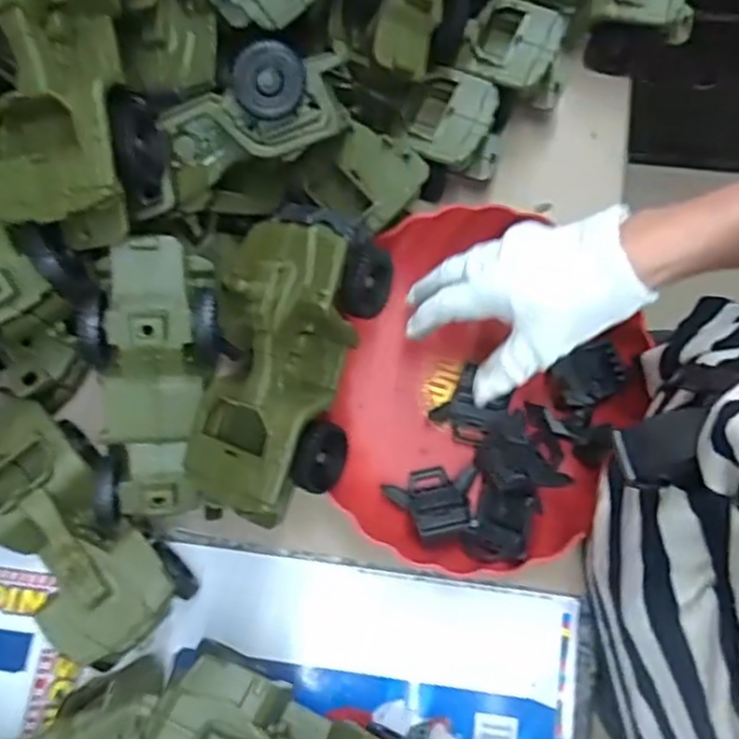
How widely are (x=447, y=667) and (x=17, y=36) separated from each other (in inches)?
17.95

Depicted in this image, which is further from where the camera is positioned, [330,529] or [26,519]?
[330,529]

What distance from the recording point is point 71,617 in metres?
0.44

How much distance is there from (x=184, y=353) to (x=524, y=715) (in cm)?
32.6

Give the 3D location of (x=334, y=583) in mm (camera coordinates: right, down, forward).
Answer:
(-25, 150, 504)

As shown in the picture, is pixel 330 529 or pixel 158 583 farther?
pixel 330 529

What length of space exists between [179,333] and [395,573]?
22.3 centimetres

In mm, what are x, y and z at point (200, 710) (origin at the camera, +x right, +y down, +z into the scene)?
(-91, 182, 384)

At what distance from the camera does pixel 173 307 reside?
43.7 centimetres

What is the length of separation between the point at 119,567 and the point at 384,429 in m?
0.20

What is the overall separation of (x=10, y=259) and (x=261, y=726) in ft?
0.96

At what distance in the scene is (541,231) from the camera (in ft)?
1.50

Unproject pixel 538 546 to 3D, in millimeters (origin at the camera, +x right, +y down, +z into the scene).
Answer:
(113, 118, 479)

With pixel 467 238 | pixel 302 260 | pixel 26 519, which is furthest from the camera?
pixel 467 238

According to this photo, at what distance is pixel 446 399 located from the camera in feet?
1.73

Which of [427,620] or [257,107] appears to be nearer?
[257,107]

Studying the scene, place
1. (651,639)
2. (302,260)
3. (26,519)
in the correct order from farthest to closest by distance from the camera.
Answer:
(26,519), (302,260), (651,639)

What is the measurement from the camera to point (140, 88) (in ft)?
1.62

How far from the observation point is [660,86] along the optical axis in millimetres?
1150

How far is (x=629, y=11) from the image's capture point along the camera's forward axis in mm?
552

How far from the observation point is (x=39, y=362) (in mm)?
495

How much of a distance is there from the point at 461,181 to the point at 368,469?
0.796 feet

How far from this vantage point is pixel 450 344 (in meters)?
0.53
